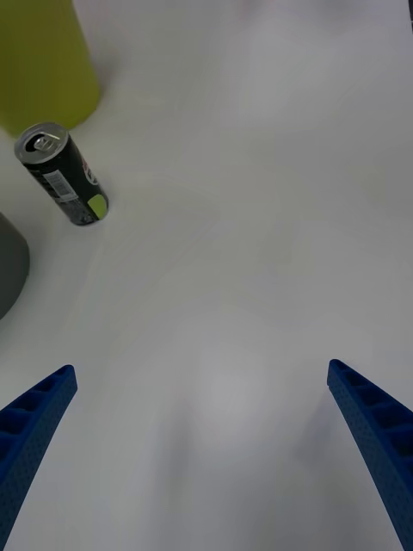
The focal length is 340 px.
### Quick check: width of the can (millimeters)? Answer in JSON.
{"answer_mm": 49}

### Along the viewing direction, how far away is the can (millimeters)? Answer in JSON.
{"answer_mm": 317}

